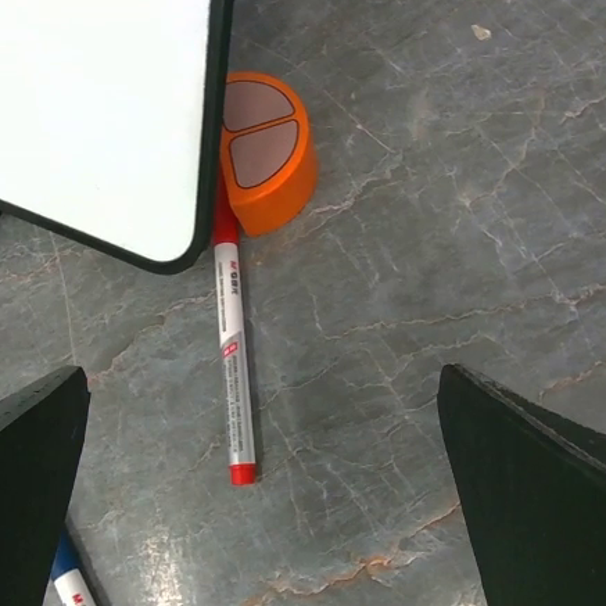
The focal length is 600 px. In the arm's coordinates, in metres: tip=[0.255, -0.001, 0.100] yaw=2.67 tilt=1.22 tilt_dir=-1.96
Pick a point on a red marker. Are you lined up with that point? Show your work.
Red marker: at (233, 348)
Spot straight below the gripper: (316, 426)
Error right in the image ≈ -0.031 m
Error up in the image ≈ 0.030 m
Image right, in the arm's axes = (cos(yaw), sin(yaw)) = (cos(2.67), sin(2.67)) = (-0.891, 0.454)
Image up, in the arm's axes = (-sin(yaw), cos(yaw)) = (-0.454, -0.891)
Move = error right · image right + error up · image up = -0.031 · (-0.891, 0.454) + 0.030 · (-0.454, -0.891) = (0.014, -0.041) m
Goal = tip + move = (0.255, -0.001) + (0.014, -0.041) = (0.269, -0.042) m
Distance to move = √(0.014² + (-0.041)²) = 0.043 m
Lined up (within 0.02 m)? 0.043 ≥ 0.02, so no
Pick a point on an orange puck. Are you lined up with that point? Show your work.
Orange puck: at (266, 150)
Spot straight below the gripper: (316, 426)
Error right in the image ≈ -0.012 m
Error up in the image ≈ 0.104 m
Image right, in the arm's axes = (cos(yaw), sin(yaw)) = (cos(2.67), sin(2.67)) = (-0.891, 0.454)
Image up, in the arm's axes = (-sin(yaw), cos(yaw)) = (-0.454, -0.891)
Move = error right · image right + error up · image up = -0.012 · (-0.891, 0.454) + 0.104 · (-0.454, -0.891) = (-0.037, -0.098) m
Goal = tip + move = (0.255, -0.001) + (-0.037, -0.098) = (0.218, -0.099) m
Distance to move = √((-0.037)² + (-0.098)²) = 0.105 m
Lined up (within 0.02 m)? 0.105 ≥ 0.02, so no
